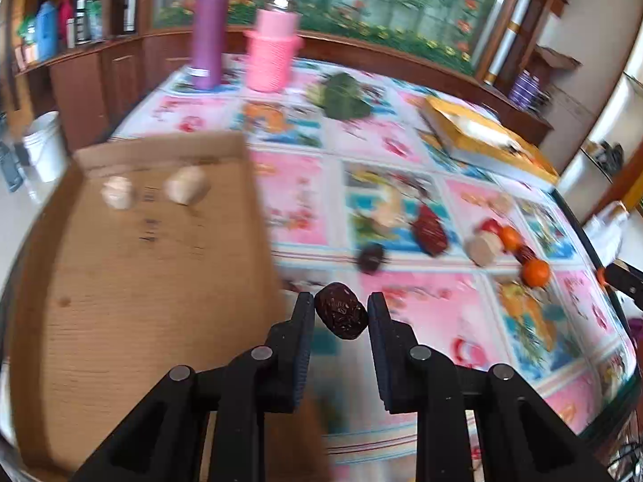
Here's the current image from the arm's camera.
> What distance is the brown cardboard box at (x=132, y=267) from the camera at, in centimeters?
16.6 centimeters
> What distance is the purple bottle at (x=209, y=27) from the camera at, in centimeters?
31.7 centimeters
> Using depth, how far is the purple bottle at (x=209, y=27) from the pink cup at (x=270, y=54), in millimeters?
120 millimeters
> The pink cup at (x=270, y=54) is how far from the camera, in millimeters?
367 millimeters
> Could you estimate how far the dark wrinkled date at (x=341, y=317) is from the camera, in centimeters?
12.1 centimeters
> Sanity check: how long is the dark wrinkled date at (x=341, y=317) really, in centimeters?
2.8 centimeters
